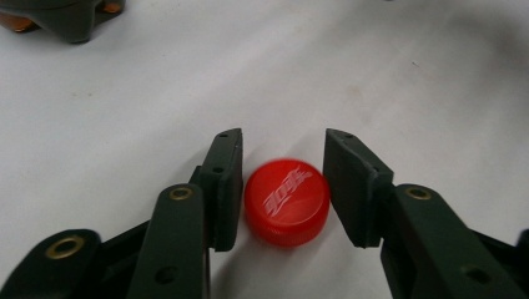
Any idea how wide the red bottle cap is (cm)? 2.8 centimetres
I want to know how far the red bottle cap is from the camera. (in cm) 9.0 centimetres
